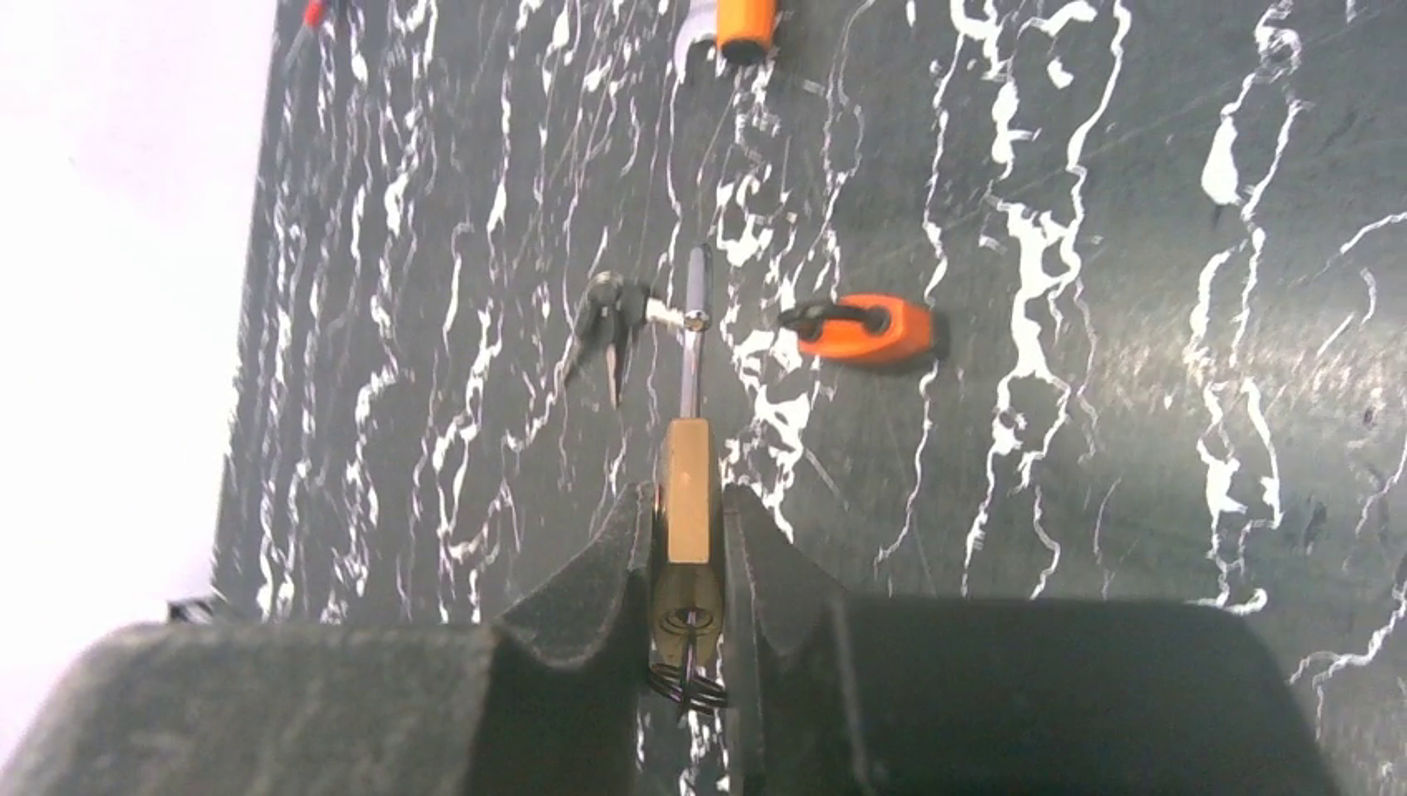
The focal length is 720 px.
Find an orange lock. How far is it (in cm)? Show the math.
Location: (861, 330)
Opposite edges: (790, 330), (933, 330)
Size in the image = 933 - 790 = 143 px
Actual size: about 5.1 cm
Distance = focal length * actual size / size in the image = 720 * 5.1 / 143 = 25.7 cm
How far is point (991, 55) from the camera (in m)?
0.270
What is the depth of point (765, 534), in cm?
11.1
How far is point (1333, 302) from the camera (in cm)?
20.6
